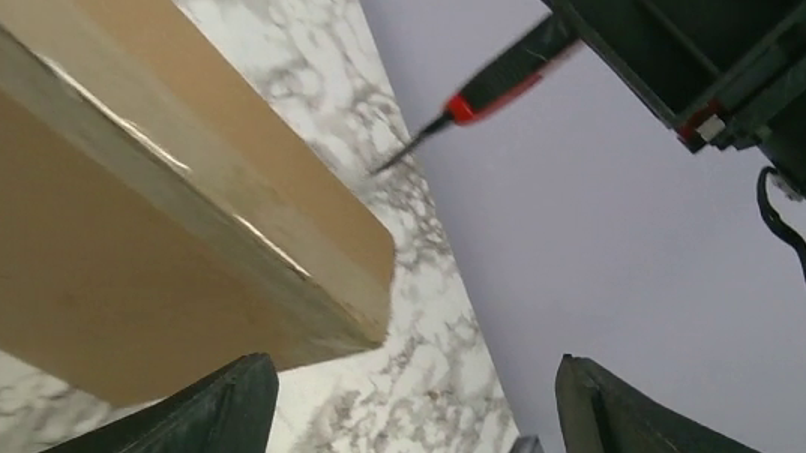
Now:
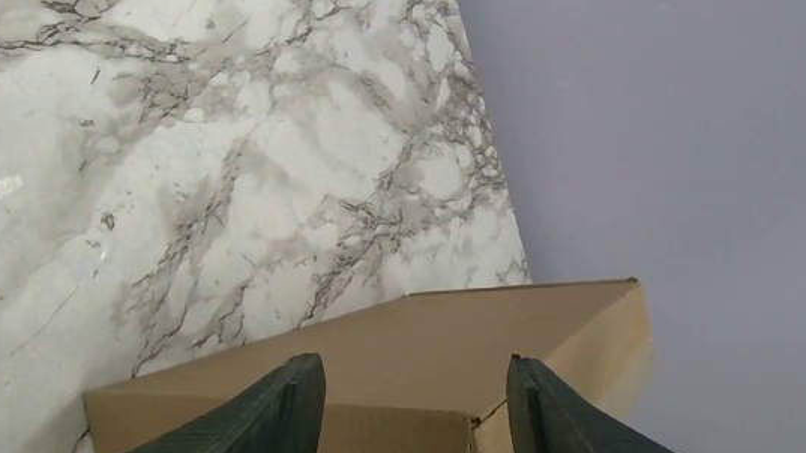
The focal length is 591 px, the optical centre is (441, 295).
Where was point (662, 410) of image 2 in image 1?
out of view
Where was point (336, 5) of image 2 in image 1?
[290, 91]
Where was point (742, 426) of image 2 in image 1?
out of view
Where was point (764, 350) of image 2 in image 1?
[700, 383]
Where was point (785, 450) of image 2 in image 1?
out of view
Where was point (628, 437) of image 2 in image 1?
on the gripper
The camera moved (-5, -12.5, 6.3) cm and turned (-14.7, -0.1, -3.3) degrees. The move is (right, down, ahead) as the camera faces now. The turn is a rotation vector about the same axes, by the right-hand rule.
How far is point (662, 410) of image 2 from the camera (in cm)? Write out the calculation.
Same point in image 1: out of view, so can't triangulate
Depth ≈ 77.8 cm
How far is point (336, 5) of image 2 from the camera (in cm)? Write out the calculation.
Same point in image 1: (290, 91)
Lens distortion: small
With the camera's turn undone = (290, 91) rotated by (14.7, 0.1, 3.3) degrees = (289, -110)
Disparity in y = -110 - 5 = -115 px
Pixels from centre = -110 - 295 = -405 px
Depth = (focal length × move down - pixels from centre × move ahead) / disparity = (591 × (-12.5) - (-405) × 6.3) / (-115) = (-7387.5 - (-2551.5)) / (-115) = -4836 / (-115) = 42.1 cm
